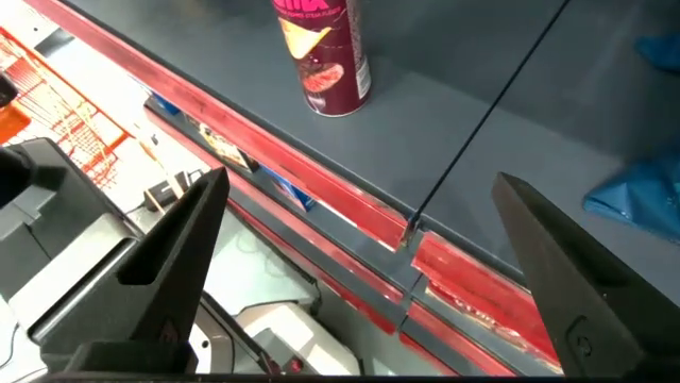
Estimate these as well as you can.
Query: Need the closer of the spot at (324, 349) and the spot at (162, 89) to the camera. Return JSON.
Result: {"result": "spot at (162, 89)"}
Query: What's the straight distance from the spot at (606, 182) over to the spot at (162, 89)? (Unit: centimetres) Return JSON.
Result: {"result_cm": 46.6}
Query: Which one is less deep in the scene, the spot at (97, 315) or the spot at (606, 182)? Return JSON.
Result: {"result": "spot at (97, 315)"}
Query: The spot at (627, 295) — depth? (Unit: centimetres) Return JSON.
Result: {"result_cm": 7.3}
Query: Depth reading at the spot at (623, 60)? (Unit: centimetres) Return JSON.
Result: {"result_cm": 31.0}
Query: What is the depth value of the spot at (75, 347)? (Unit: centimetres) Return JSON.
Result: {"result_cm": 6.2}
